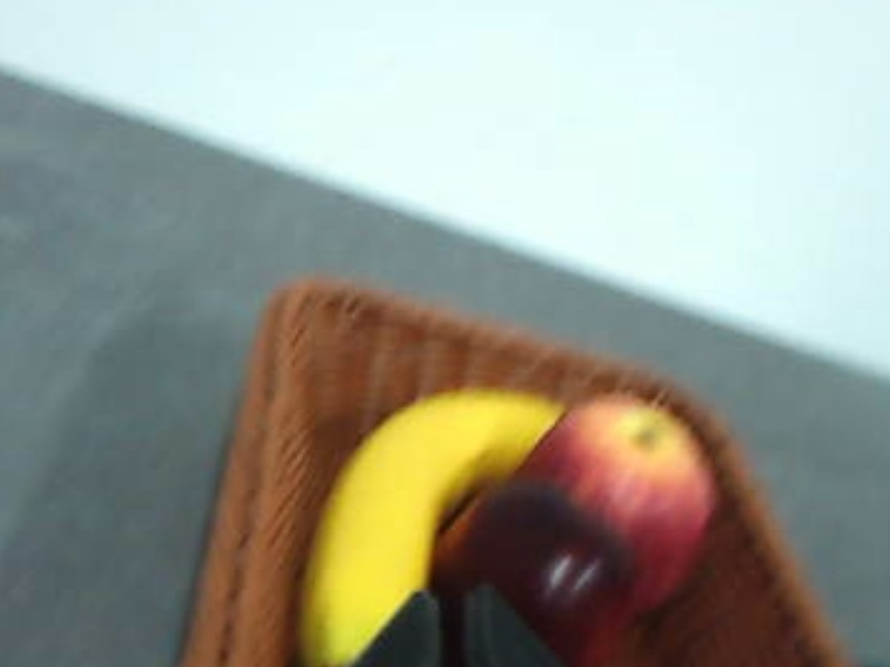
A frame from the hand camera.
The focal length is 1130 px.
The banana appears at a camera distance of 361 mm.
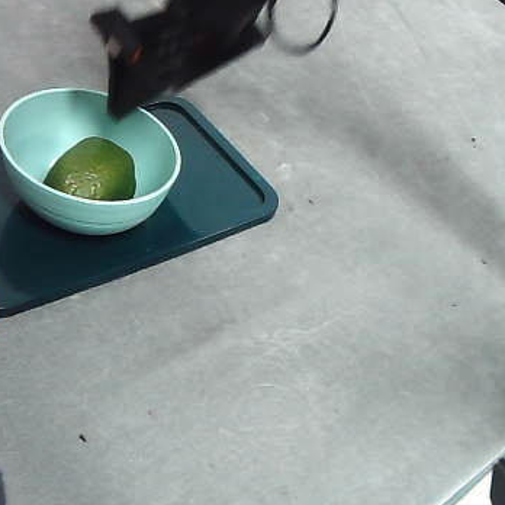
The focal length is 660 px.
The avocado @ (93,167) appears at a camera distance of 458 mm.
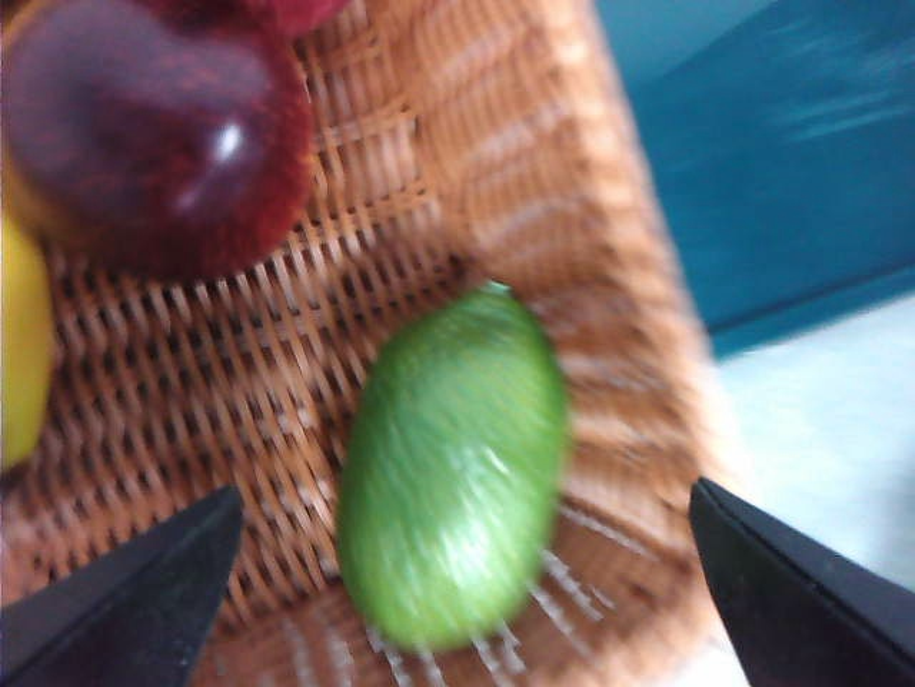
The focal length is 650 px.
The yellow fruit appears at a camera distance of 141 mm.
